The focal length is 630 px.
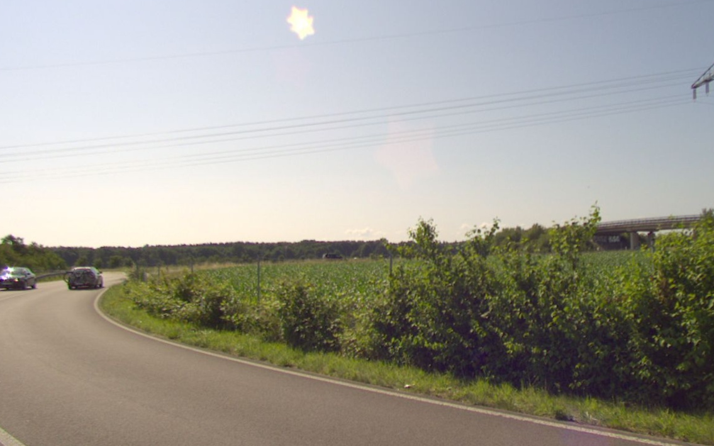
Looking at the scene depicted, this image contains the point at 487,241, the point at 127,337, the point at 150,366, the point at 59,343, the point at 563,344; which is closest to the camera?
the point at 563,344

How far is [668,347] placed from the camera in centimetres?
703

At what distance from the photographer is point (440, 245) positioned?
1004 centimetres

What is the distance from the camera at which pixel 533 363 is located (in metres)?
8.39

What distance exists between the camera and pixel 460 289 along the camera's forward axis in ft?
30.8

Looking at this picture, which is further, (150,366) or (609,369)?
(150,366)

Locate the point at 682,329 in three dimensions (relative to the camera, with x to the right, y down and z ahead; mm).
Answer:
(3840, 1217, 7001)

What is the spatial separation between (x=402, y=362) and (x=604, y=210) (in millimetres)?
4169

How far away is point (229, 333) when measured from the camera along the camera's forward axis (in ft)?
52.1

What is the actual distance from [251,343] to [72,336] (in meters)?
5.25

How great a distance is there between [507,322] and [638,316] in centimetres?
187

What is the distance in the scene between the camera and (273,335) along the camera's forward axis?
1388 centimetres

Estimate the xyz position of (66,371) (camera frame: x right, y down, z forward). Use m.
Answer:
(-4.60, 2.31, 10.39)

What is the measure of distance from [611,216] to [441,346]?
10.1 ft

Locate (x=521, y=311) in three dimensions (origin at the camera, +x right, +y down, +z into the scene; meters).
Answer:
(2.35, 1.22, 8.72)

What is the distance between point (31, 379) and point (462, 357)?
6.38 metres

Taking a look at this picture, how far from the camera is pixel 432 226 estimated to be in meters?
10.3

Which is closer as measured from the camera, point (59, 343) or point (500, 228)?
point (500, 228)

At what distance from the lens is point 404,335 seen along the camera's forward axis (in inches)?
420

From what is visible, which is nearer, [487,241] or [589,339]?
[589,339]

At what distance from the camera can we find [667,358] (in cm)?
717

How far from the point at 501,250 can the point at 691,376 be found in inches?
117

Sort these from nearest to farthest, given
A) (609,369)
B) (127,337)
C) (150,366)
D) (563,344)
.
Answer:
(609,369)
(563,344)
(150,366)
(127,337)
